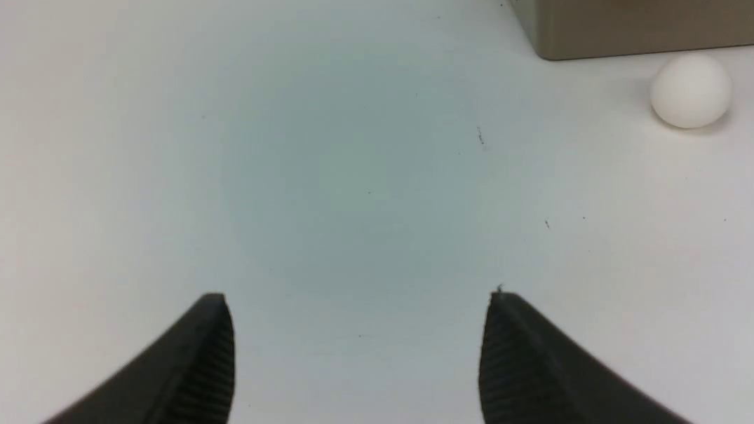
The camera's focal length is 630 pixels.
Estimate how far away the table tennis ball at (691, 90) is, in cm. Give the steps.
Physical size: about 4.1 cm
Endpoints: (691, 53), (691, 129)
Apparent size = 129 - 53 = 76 px
Distance from the camera = focal length * physical size / apparent size = 630 * 4.1 / 76 = 34.0 cm
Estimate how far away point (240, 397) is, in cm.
24.8
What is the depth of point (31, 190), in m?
0.34
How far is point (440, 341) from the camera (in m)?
0.26
